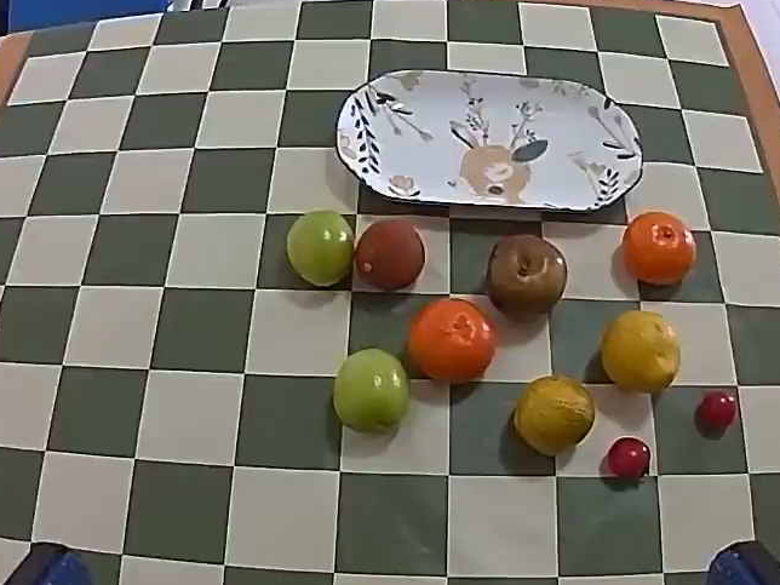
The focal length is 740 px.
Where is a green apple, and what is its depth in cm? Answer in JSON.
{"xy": [367, 395], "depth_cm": 51.5}
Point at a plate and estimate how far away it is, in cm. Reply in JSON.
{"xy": [454, 138], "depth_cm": 65.7}
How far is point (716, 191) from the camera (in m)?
0.644
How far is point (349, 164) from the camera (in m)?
0.620
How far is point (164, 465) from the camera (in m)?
0.533
